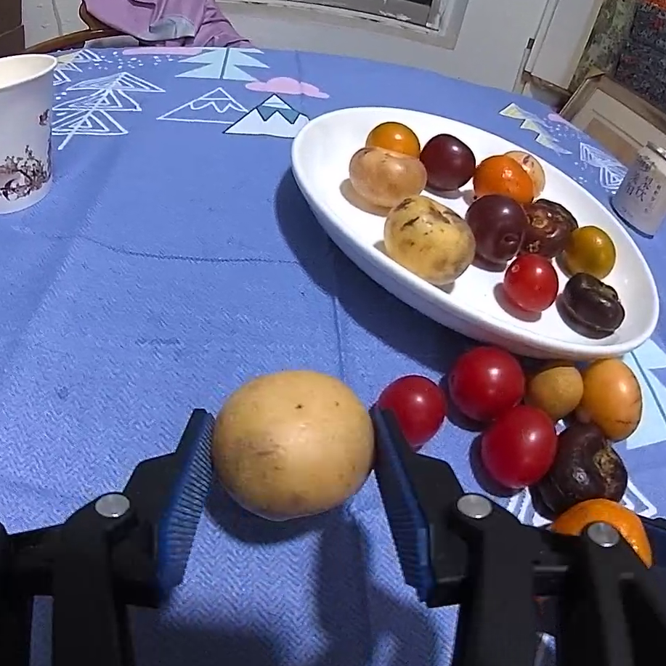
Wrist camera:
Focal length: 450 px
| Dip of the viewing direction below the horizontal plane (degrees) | 46 |
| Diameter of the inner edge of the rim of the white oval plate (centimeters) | 24.7 |
